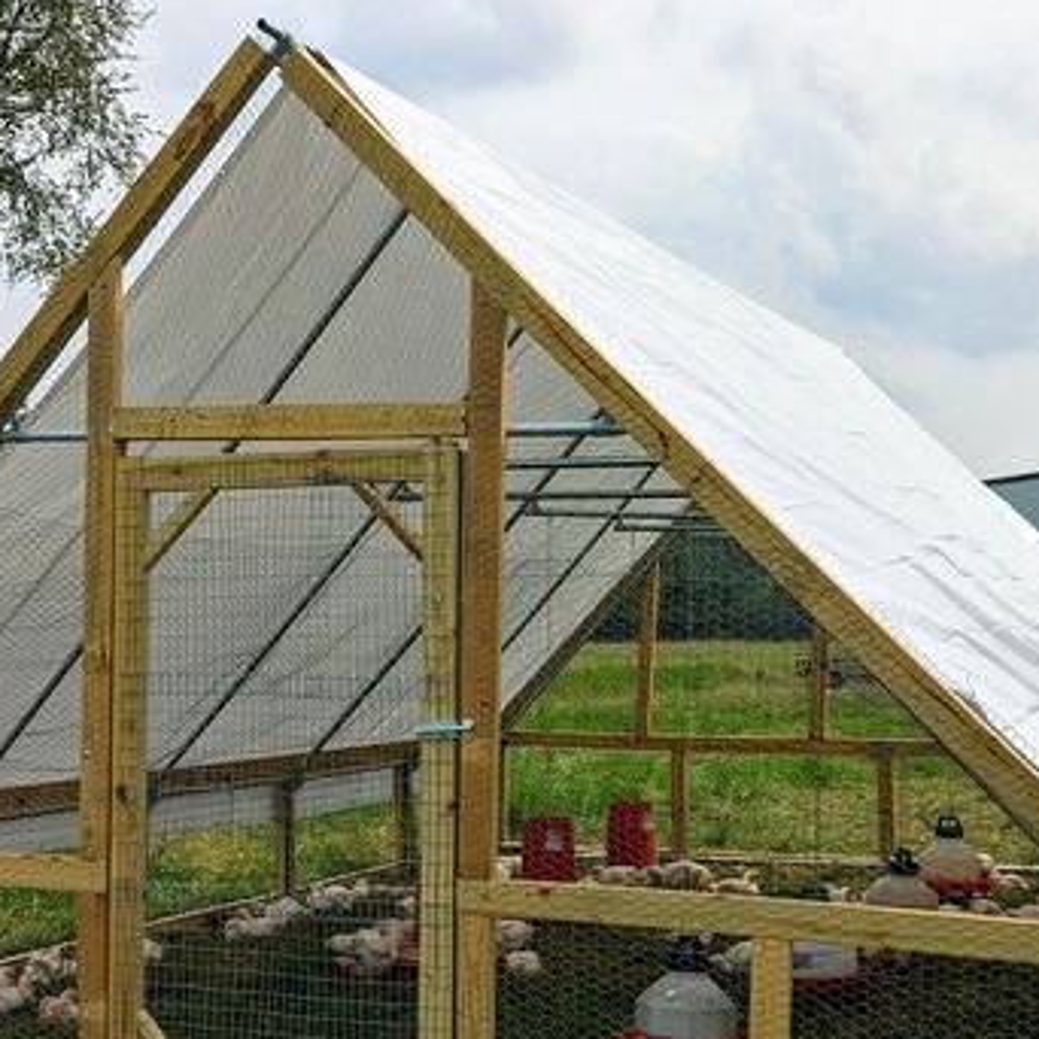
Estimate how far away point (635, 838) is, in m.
7.691
